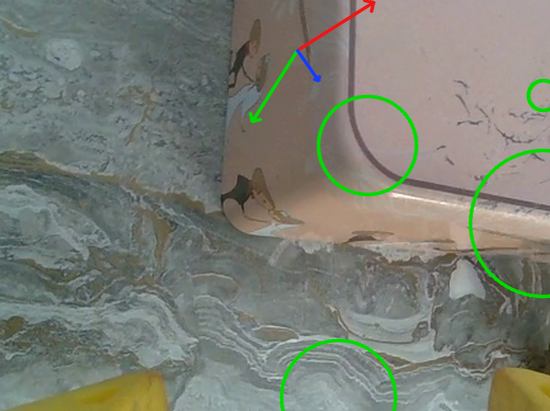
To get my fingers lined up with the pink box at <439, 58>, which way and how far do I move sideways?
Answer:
0.026 m to the right
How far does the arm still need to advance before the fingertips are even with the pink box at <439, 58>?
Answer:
~0.049 m
